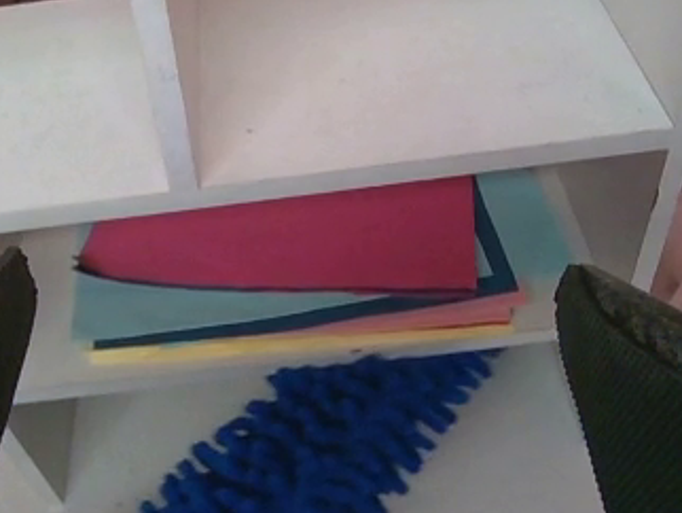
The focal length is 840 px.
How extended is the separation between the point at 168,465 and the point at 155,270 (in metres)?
0.145

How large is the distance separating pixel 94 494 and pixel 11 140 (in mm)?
253

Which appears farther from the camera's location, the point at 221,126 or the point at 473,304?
the point at 473,304

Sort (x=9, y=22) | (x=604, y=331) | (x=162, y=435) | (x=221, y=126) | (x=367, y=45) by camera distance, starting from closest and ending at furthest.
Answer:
(x=604, y=331) < (x=221, y=126) < (x=367, y=45) < (x=9, y=22) < (x=162, y=435)

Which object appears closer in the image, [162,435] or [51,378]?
[51,378]

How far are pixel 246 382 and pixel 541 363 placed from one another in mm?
189

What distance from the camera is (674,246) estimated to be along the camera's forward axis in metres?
0.527

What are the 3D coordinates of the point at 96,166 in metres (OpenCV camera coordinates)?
(-0.097, -0.036, 0.327)

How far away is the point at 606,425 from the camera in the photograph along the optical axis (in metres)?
0.132

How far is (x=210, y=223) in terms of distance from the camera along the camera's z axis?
1.449 ft

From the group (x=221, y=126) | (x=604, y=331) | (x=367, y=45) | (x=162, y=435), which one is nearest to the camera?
(x=604, y=331)

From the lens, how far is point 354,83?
34.7cm

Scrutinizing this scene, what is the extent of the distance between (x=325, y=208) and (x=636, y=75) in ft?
0.556

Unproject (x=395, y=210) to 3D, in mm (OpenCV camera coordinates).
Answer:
(28, -24, 438)

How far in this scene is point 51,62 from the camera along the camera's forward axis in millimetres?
372

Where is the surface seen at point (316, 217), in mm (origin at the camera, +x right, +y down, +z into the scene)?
(-13, -21, 438)

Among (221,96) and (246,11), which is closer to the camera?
(221,96)

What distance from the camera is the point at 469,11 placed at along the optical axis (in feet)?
1.224

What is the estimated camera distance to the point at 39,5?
403mm

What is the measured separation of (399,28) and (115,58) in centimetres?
12.9

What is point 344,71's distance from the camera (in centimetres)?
35.2

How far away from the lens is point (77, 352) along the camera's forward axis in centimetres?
42.0
